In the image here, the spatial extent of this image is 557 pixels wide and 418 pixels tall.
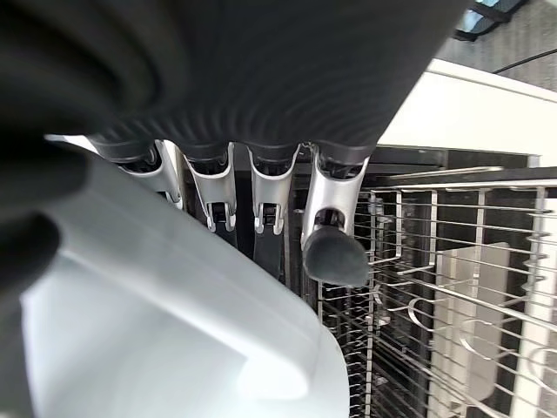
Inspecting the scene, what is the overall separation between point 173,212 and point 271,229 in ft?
0.261

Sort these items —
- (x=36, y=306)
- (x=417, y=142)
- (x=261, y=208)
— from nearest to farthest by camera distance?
1. (x=36, y=306)
2. (x=261, y=208)
3. (x=417, y=142)

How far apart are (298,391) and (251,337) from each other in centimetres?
2.5

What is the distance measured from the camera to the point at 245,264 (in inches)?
3.17

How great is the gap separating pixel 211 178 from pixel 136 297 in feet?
0.192

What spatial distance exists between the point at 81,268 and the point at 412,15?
0.126 meters

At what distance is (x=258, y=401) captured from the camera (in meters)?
0.110

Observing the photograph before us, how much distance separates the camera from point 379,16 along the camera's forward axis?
4.6 centimetres

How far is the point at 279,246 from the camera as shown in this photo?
0.145 meters

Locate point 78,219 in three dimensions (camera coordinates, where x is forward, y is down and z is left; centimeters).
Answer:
(5.8, -0.1, 3.9)

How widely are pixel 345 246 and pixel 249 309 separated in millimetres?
41

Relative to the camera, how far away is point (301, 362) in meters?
0.078

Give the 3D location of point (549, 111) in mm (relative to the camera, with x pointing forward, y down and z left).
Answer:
(428, -178, -453)

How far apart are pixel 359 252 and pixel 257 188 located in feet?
0.194

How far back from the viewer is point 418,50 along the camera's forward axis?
2.07 inches

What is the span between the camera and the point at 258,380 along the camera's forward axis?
98 millimetres

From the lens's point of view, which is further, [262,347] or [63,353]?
[63,353]

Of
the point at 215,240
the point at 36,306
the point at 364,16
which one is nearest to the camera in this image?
the point at 364,16

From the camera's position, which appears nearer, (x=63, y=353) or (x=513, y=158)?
(x=63, y=353)

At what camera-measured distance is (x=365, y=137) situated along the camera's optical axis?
0.235ft

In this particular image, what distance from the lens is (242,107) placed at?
0.060 meters

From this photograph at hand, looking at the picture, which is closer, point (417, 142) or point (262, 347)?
point (262, 347)

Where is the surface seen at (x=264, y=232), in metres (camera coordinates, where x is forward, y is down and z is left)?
(0.147, 0.005, 0.000)
